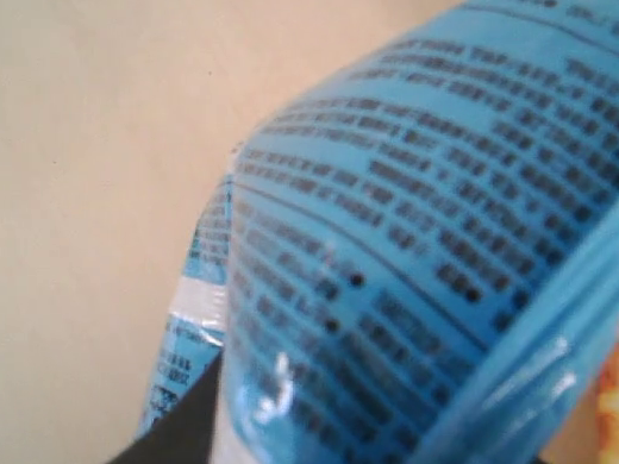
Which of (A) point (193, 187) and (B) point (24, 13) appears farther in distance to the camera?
(B) point (24, 13)

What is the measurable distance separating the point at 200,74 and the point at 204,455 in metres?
0.299

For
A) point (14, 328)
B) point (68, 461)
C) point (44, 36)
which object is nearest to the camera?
point (68, 461)

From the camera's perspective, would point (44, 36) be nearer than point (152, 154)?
No

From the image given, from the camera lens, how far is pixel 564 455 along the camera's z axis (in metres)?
0.242

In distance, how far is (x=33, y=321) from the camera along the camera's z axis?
30.7 centimetres

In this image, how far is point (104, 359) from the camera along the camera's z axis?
0.976 ft

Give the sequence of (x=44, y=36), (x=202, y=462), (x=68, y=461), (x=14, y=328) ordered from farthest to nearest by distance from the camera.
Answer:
1. (x=44, y=36)
2. (x=14, y=328)
3. (x=68, y=461)
4. (x=202, y=462)

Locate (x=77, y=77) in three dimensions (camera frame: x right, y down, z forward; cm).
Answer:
(-13.5, -9.0, 34.8)

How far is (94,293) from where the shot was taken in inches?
12.13

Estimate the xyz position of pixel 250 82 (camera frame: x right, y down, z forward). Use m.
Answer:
(-0.034, -0.086, 0.334)

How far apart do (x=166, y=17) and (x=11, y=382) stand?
0.720 feet

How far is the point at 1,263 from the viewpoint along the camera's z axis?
0.319 m

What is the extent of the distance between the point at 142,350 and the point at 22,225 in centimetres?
9.9

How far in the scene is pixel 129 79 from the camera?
34.4 centimetres

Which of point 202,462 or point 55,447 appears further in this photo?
point 55,447

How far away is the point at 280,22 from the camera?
344mm

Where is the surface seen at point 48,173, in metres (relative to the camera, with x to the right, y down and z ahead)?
(-0.145, -0.033, 0.331)

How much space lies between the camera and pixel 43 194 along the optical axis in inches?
12.90

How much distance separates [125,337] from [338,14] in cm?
21.5

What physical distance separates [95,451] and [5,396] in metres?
0.055

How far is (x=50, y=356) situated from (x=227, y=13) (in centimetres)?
21.4

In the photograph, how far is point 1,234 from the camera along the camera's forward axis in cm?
32.3
